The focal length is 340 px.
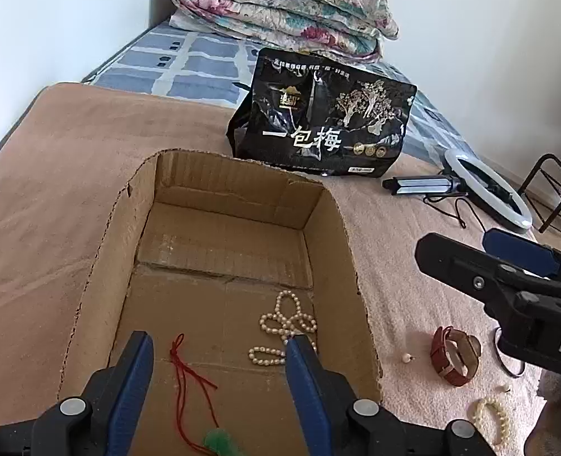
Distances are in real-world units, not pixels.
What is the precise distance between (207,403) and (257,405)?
0.03 metres

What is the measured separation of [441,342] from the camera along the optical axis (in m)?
0.29

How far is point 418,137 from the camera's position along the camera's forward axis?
76.4cm

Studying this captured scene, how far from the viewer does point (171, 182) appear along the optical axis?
0.31 meters

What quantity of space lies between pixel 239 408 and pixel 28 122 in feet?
1.39

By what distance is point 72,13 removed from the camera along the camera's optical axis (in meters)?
0.41

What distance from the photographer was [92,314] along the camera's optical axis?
173mm

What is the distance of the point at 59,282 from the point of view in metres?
0.23

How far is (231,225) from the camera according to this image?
0.33 meters

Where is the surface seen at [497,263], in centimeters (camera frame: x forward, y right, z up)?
(12.0, 9.0, -1.2)

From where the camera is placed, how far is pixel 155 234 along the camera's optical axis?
0.29 meters

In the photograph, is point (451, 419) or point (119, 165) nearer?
point (451, 419)

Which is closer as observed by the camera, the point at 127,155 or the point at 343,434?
the point at 343,434

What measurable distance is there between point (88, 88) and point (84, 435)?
0.51 metres

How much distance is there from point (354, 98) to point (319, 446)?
40.3 centimetres

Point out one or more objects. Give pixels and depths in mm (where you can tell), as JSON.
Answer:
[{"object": "pearl necklace", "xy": [285, 327]}, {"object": "black snack bag", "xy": [321, 137], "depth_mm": 423}, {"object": "open cardboard box", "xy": [349, 260], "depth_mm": 260}, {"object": "brown strap", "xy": [455, 363], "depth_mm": 288}, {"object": "folded tripod", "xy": [422, 185], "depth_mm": 501}, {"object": "red cord", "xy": [201, 449]}]

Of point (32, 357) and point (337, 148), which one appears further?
point (337, 148)

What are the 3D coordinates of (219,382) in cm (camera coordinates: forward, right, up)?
(21.4, -3.9, -10.5)
